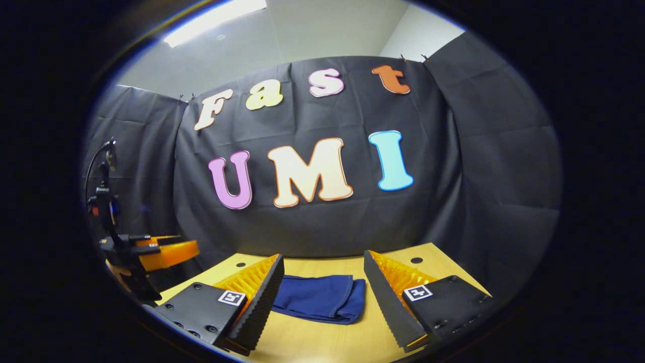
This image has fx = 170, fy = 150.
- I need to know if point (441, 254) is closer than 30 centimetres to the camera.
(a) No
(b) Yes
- a
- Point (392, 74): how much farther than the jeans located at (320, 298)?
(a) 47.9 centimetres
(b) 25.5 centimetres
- b
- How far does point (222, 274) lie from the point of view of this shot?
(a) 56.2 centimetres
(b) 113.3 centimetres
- a
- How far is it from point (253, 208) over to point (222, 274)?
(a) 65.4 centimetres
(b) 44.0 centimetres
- b
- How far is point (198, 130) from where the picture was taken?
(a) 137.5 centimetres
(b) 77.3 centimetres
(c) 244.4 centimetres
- b
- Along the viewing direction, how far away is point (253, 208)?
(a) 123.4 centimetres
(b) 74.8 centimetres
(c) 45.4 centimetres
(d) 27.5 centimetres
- b
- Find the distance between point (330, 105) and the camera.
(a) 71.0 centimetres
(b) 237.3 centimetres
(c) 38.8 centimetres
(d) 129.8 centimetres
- a
